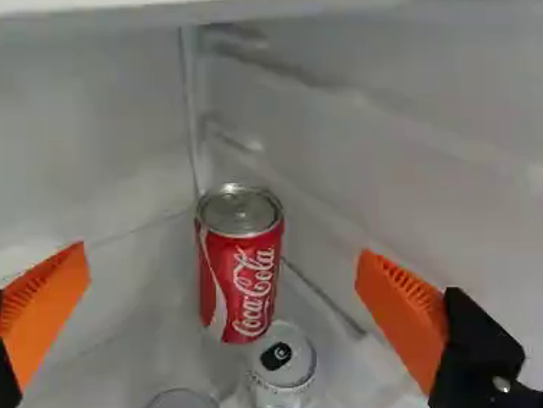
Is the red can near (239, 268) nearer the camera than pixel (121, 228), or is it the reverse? The red can near (239, 268).
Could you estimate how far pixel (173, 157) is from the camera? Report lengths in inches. Roughly 14in.
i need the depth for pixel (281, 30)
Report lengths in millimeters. Roughly 231mm.
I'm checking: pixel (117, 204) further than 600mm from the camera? No.
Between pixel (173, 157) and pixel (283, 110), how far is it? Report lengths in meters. Roughly 0.15m.
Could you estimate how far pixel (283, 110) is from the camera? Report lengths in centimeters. Roughly 26cm.
